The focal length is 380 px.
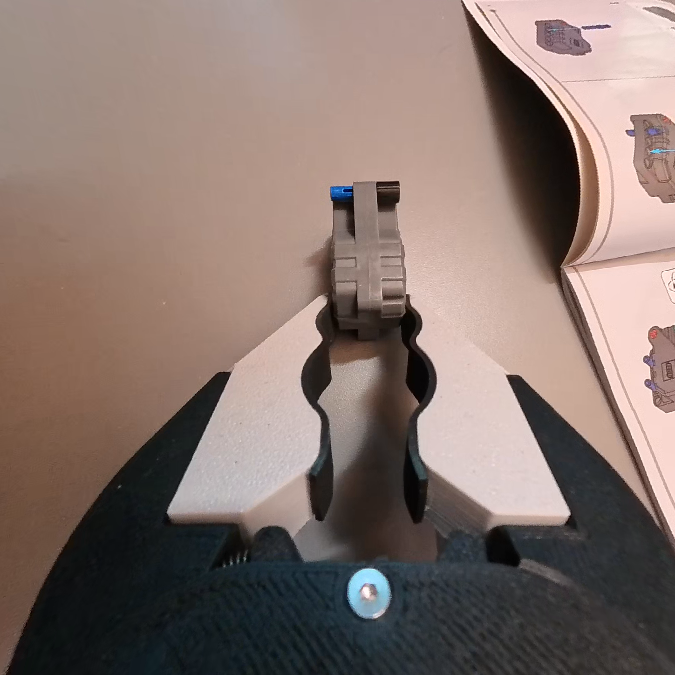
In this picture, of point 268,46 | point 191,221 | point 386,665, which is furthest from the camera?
point 268,46

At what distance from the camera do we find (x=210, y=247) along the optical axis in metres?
0.16

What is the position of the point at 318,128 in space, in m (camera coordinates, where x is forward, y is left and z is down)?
(0.179, 0.008, -0.100)

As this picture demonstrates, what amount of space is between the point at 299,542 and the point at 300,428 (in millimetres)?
74

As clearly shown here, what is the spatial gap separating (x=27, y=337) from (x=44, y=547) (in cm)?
7.3

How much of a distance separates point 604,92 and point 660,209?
57mm

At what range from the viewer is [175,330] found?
151mm

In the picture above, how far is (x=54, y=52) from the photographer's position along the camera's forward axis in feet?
0.61

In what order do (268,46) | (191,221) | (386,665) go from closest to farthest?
(386,665), (191,221), (268,46)

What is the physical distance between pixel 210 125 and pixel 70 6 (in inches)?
3.83

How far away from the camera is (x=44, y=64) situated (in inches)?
7.20

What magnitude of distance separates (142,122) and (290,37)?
0.09 m

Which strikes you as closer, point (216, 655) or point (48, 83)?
point (216, 655)

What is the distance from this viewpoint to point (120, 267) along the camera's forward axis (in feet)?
0.52

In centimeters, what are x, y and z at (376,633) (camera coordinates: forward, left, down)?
(4.6, -0.5, 3.6)

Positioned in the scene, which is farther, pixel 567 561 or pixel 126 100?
pixel 126 100

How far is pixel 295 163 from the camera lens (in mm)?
174

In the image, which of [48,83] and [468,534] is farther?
[48,83]

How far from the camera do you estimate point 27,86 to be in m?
0.18

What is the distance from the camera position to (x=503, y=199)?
0.17 m

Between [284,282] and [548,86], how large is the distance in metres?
0.14

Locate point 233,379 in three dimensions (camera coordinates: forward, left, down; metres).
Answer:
(0.094, 0.025, 0.010)

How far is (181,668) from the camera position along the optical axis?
0.04 meters
